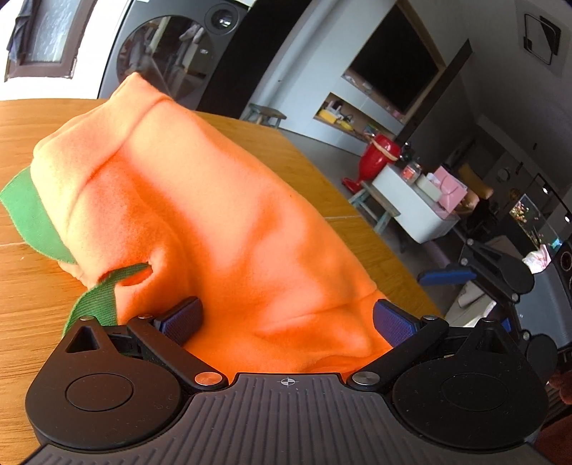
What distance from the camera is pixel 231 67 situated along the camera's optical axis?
4.356ft

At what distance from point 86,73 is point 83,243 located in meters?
1.48

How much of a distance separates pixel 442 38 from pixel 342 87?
177.4 cm

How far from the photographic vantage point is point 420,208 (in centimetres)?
168.6

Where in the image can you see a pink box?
(452, 189)

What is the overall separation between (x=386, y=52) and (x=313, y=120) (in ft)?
3.92

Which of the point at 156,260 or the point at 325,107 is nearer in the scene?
the point at 156,260

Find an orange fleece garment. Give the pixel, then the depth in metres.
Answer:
[214, 214], 0.154 metres

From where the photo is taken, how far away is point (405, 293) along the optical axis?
0.38 meters

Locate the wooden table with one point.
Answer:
[36, 293]

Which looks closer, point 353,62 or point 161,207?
point 161,207

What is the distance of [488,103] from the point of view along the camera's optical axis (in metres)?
3.69

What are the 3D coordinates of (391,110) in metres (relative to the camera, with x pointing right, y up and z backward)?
(1.408, 1.674, -3.084)

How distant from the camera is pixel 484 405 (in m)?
0.04

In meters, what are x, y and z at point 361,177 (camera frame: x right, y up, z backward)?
(0.623, 0.483, -2.110)

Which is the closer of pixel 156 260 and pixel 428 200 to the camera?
pixel 156 260

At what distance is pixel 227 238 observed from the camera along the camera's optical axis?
151mm

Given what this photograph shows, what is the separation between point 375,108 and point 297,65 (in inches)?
55.94

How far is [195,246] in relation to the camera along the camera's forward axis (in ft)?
0.49

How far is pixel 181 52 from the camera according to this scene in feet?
3.56
